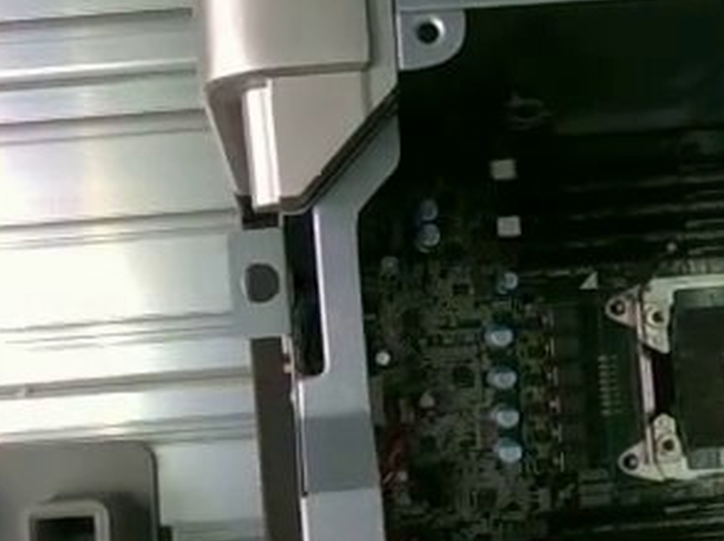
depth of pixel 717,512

About 351 mm.

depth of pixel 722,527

About 350 mm.

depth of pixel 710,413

About 355 mm.

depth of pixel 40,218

About 373 mm.

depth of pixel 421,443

About 349 mm.

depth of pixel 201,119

About 380 mm.

